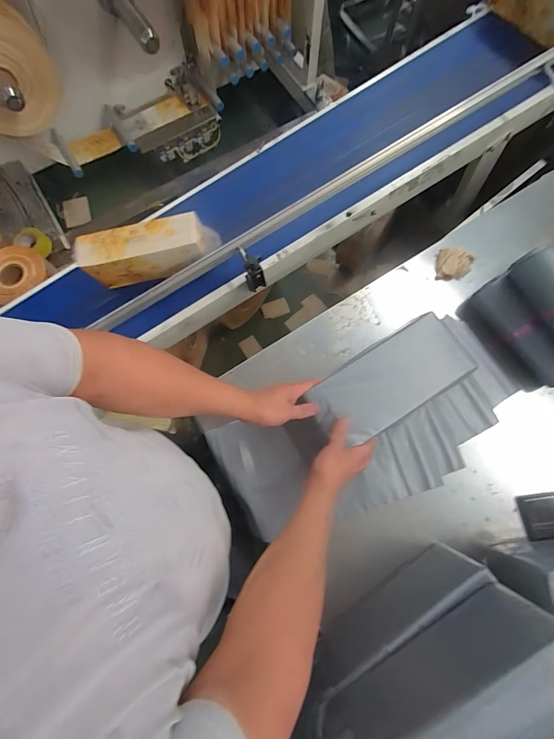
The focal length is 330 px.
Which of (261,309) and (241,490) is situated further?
(261,309)

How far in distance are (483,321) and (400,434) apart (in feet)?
1.001

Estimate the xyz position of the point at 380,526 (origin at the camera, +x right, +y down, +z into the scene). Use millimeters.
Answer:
(192, 291, 621)

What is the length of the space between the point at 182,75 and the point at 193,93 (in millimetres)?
102

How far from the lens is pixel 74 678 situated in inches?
6.73

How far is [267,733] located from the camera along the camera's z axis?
277 mm

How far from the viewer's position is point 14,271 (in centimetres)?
122.4

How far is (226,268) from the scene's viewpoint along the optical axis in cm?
90.1

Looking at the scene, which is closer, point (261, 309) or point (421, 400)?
point (421, 400)

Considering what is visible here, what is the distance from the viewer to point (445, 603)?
18.71 inches

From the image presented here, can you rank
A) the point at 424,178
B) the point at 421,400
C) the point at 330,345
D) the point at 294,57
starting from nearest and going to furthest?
the point at 421,400 → the point at 330,345 → the point at 424,178 → the point at 294,57

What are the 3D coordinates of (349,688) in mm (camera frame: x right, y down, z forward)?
(98, 430, 450)

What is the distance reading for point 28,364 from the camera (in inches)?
11.58

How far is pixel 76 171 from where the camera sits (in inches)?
60.73

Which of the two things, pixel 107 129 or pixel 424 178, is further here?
pixel 107 129

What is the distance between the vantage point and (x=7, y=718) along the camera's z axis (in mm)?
143

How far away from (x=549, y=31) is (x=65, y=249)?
1888 millimetres

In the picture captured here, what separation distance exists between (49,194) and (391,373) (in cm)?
213.9

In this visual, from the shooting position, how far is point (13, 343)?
11.80 inches

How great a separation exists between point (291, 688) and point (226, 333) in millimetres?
1428

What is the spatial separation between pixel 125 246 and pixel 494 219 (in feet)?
2.950

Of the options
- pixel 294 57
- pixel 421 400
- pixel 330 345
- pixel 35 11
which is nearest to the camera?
pixel 421 400

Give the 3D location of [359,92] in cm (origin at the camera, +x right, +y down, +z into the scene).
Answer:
(25.4, -85.0, 102.5)
